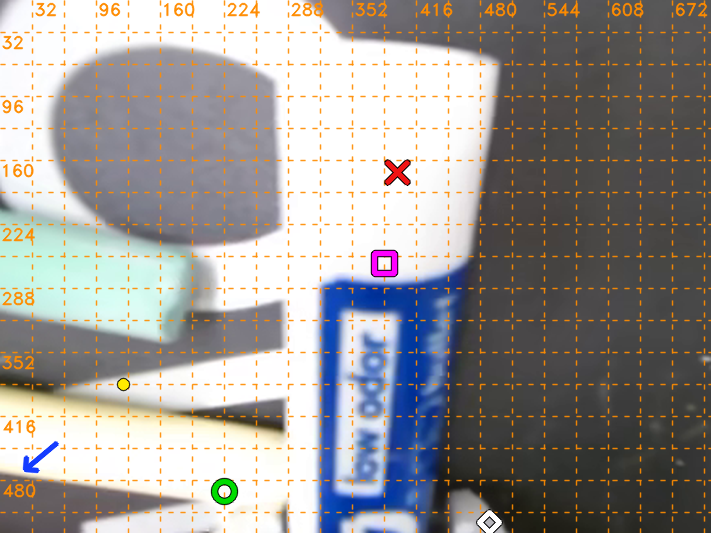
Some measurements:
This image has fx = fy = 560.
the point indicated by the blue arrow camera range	0.071 metres
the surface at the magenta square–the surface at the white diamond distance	0.047 metres
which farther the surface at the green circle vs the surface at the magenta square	The surface at the green circle
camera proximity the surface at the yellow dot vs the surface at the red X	The surface at the red X
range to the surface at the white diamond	0.075 metres
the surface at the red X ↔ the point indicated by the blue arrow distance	0.058 metres
